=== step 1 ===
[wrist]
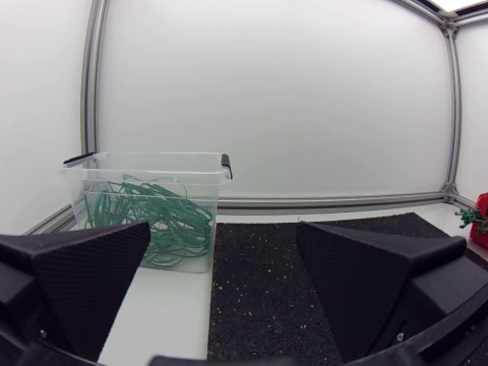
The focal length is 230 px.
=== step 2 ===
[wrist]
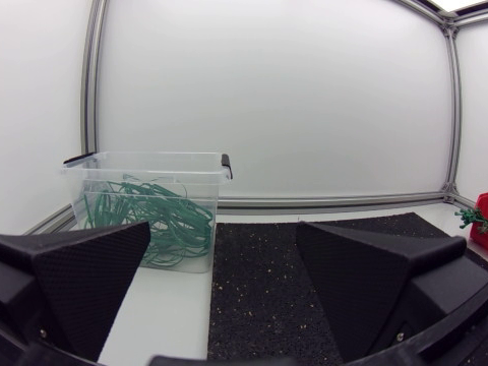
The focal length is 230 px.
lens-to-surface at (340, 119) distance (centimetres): 62.0
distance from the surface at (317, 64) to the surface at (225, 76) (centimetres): 26.8
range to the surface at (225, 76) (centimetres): 56.0
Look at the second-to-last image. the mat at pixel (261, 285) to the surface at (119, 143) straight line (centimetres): 53.0
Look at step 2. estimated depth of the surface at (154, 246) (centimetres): 33.2
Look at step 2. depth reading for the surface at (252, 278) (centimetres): 33.4
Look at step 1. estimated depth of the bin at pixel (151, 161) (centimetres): 45.6
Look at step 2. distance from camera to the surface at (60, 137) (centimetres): 42.1
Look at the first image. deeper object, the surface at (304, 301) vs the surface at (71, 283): surface at (304, 301)
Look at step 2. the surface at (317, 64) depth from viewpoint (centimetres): 57.0
